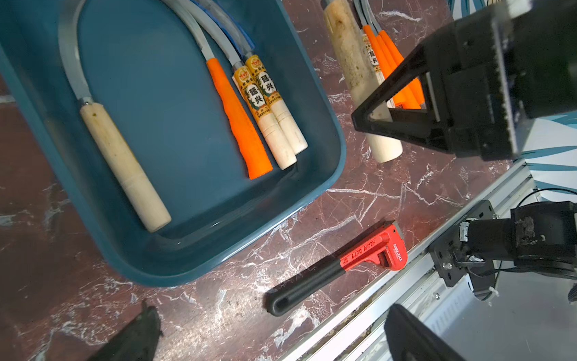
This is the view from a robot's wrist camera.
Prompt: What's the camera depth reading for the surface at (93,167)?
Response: About 198 mm.

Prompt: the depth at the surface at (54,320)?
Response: About 183 mm.

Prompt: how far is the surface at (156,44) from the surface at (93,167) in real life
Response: About 150 mm.

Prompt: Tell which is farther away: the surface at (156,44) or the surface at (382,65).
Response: The surface at (382,65).

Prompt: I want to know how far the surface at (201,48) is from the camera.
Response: About 272 mm.

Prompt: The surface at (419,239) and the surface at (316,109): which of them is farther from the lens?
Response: The surface at (419,239).

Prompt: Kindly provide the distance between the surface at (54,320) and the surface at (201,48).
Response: About 294 mm.

